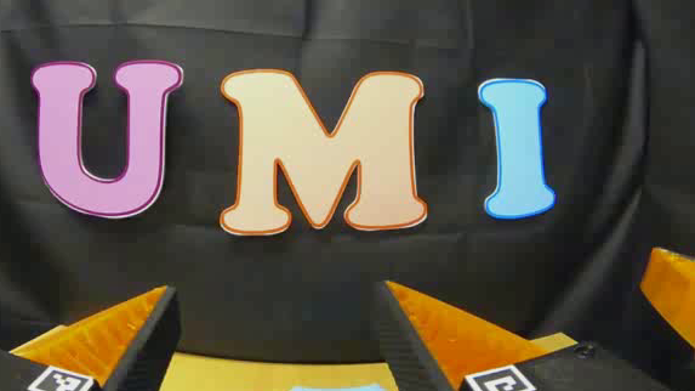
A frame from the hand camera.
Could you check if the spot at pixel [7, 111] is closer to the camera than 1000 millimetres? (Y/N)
Y
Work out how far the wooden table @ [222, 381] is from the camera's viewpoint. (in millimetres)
579 millimetres
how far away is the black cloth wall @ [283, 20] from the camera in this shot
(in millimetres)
605 millimetres
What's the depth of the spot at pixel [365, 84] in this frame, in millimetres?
617 millimetres
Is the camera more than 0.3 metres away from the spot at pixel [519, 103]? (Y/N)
Y
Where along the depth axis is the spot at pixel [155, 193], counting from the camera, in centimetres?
57.0 centimetres
